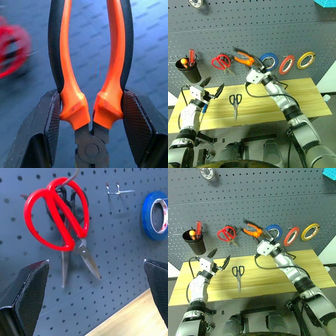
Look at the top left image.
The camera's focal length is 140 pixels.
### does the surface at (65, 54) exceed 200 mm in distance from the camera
No.

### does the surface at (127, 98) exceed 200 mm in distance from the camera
No.

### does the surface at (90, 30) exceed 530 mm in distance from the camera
No.

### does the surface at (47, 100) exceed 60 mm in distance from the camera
Yes.

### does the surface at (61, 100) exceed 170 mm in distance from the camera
No.

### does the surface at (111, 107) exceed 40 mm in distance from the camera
Yes.

